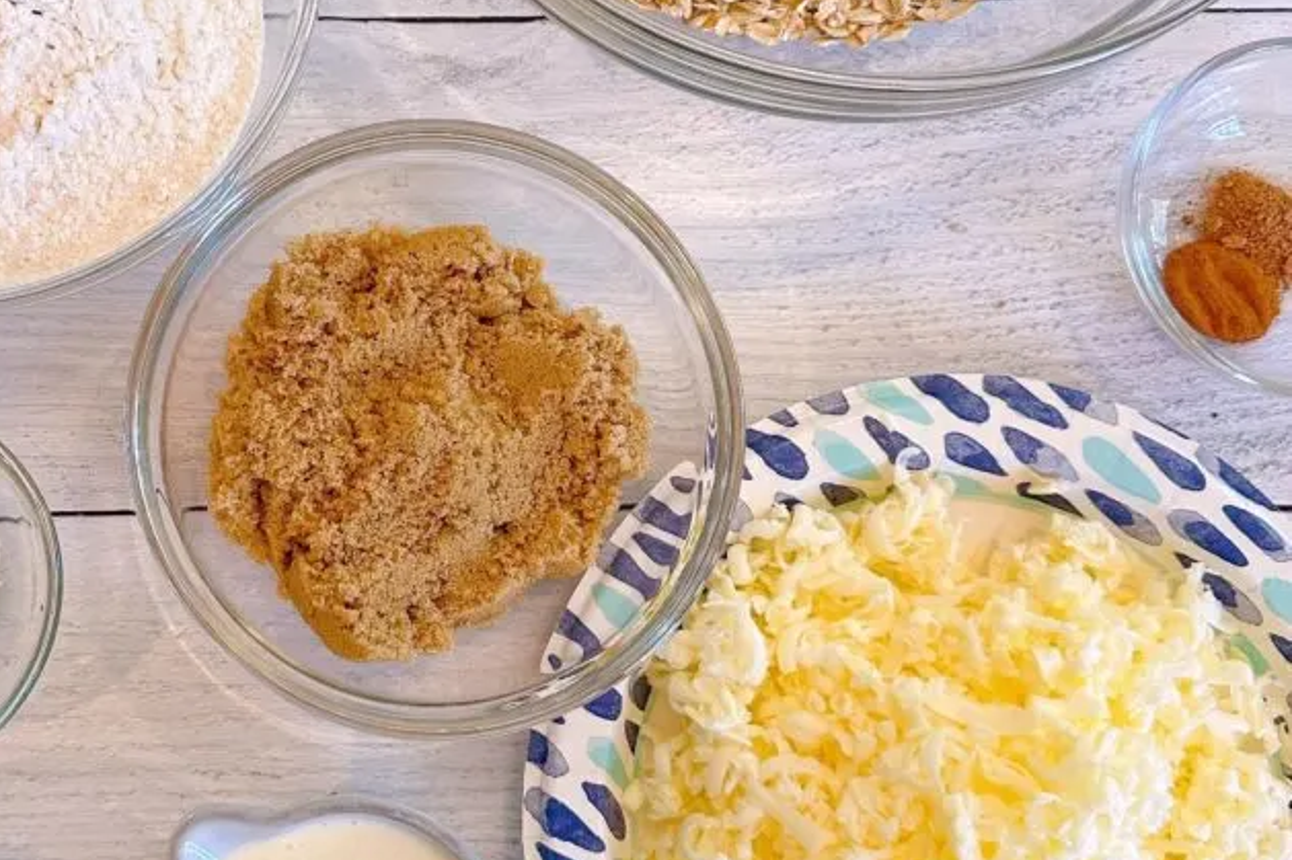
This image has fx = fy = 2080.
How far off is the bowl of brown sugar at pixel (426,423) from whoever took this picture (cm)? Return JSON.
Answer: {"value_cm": 44.9}
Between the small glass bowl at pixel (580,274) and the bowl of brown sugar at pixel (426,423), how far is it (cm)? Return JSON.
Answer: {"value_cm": 6.6}
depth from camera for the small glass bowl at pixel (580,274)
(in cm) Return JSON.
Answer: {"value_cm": 49.2}
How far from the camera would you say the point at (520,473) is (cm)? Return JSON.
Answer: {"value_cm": 45.9}
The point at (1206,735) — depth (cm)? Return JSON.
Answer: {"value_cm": 47.1}
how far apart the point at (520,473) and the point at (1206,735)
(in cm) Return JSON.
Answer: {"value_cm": 16.8}
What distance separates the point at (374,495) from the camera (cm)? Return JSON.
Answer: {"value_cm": 45.1}
